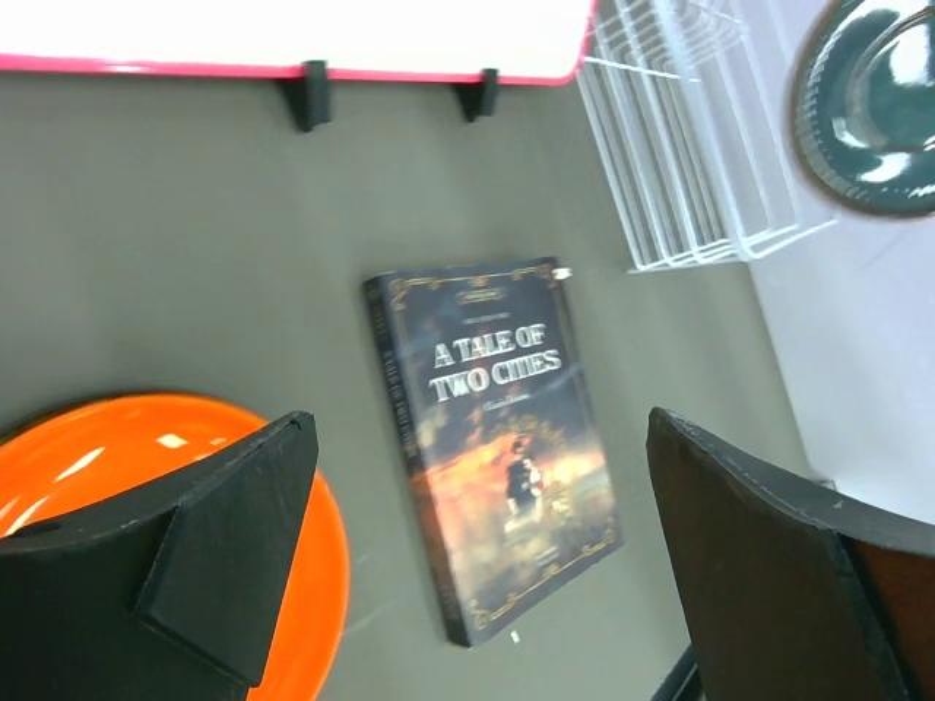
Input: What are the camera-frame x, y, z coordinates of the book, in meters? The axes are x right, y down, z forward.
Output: [0.018, 0.065, 0.346]
